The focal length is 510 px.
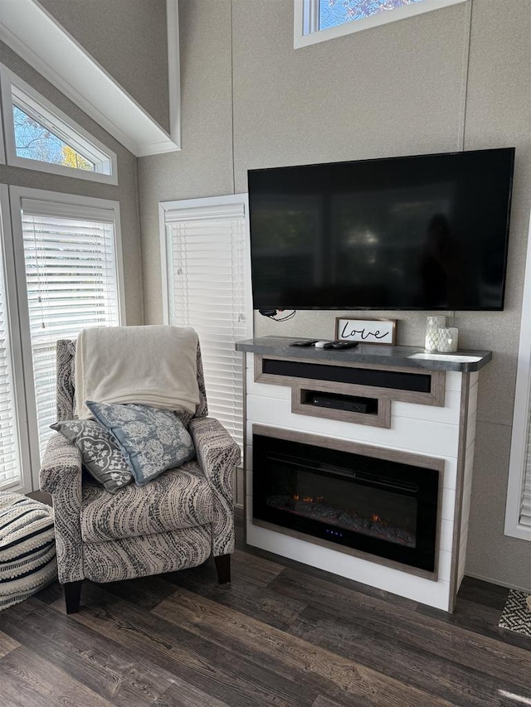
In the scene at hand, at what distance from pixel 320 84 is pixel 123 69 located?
1.11 m

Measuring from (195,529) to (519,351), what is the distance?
5.39 feet

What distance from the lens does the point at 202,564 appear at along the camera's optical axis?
256cm

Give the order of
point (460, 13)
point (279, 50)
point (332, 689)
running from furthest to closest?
point (279, 50)
point (460, 13)
point (332, 689)

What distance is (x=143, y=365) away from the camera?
2768 millimetres

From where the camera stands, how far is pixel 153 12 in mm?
2934

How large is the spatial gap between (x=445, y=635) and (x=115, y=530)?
1.43 meters

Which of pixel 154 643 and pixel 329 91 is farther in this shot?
pixel 329 91

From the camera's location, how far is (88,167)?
3.15 metres

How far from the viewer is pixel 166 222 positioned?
3.33 m

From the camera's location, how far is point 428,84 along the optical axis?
2.32 metres

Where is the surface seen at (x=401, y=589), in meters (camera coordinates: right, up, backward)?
(0.62, -1.08, -2.34)

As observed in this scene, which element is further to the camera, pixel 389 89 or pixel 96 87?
pixel 96 87

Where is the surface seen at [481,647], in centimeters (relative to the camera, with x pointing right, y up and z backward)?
(86, -117, -203)

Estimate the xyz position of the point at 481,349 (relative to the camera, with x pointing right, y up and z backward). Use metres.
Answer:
(0.99, 0.02, -2.34)

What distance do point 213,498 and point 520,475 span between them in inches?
55.0

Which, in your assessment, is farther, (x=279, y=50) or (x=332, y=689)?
(x=279, y=50)

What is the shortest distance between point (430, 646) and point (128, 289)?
104 inches

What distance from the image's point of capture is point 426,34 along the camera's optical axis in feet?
7.52

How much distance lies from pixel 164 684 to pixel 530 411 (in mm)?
1867

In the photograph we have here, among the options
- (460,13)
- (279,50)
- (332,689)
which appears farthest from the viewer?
(279,50)

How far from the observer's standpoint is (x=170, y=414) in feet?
8.62

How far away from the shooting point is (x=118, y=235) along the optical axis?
3.32 m
